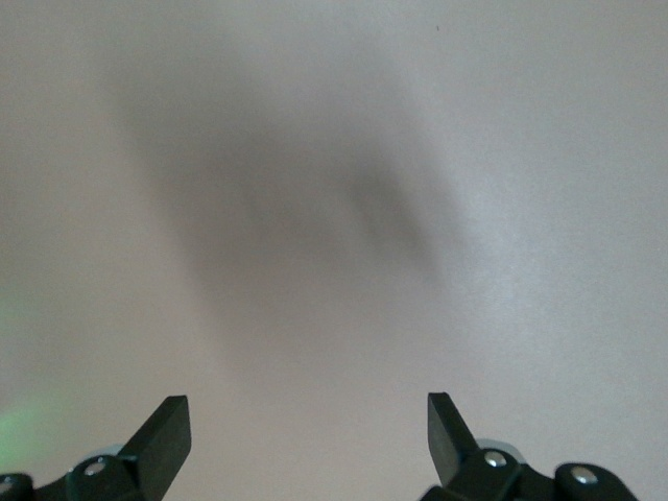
**Measured from the camera, is the spot at pixel column 167, row 418 farther than the spot at pixel column 582, row 245? True or false?**
false

**Tell me the distance from the viewpoint to the spot at pixel column 275, row 406.**
38.3 centimeters

**In this picture, how far from the camera is the spot at pixel column 153, row 421?**
12.7 centimeters

**The spot at pixel column 275, row 406 and the spot at pixel column 359, row 167: distance?**
23.6 centimeters

**From where this photo was taken, how far away is the spot at pixel column 359, row 167?**
34.4 centimeters

